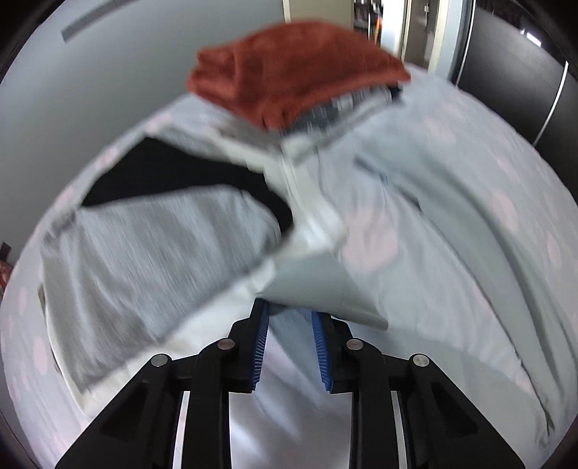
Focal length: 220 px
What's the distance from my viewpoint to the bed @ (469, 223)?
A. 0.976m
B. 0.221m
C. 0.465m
B.
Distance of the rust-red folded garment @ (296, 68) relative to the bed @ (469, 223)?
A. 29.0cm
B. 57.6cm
A.
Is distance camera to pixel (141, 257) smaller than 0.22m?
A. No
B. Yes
B.
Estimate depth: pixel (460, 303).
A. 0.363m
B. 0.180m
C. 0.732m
B.
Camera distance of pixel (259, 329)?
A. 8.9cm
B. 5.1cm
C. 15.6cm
A.
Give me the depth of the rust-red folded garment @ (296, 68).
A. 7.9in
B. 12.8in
A.
